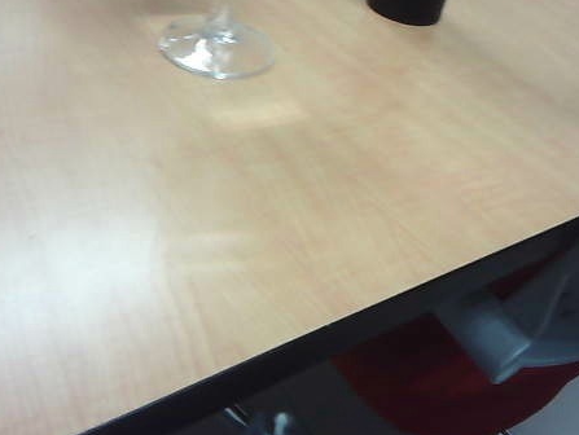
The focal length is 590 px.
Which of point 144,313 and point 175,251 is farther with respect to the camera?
point 175,251

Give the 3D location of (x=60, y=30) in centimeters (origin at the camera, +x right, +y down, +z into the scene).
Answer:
(-14.1, -11.6, 37.1)

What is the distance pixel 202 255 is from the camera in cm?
25.3

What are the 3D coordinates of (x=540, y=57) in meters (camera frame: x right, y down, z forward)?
(0.206, -0.132, 0.470)

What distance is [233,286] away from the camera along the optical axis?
0.244m

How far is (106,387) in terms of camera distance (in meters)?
0.204

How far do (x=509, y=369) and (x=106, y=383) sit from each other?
0.319 meters

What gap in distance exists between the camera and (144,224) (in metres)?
0.261

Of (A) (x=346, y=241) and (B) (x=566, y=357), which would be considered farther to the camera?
(B) (x=566, y=357)

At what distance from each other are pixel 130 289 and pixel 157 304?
0.042 feet

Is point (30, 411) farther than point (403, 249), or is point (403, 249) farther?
point (403, 249)

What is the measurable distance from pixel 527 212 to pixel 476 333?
13.8cm

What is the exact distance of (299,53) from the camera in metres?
0.403

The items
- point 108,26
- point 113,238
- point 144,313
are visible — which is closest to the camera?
point 144,313

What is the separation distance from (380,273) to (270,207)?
0.062 meters

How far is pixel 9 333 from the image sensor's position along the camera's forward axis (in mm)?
213

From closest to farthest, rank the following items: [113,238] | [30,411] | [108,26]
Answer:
[30,411] → [113,238] → [108,26]

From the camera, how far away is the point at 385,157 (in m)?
0.328

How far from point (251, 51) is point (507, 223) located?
0.199 m

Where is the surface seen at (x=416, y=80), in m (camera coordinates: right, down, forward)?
(0.088, -0.095, 0.403)

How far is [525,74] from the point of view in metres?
0.441

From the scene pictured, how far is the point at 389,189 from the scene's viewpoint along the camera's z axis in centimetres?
30.7

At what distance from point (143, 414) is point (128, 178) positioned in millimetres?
118
